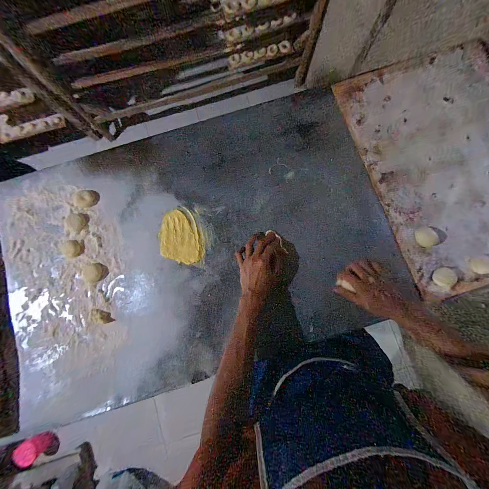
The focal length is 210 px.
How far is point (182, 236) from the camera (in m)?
0.51
